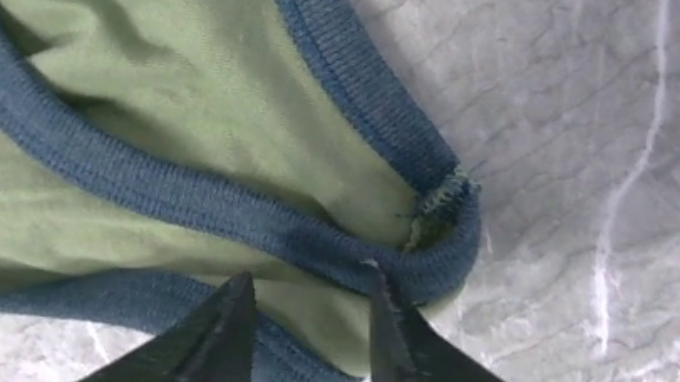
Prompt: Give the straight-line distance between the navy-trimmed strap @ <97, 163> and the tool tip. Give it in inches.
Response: 2.2 in.

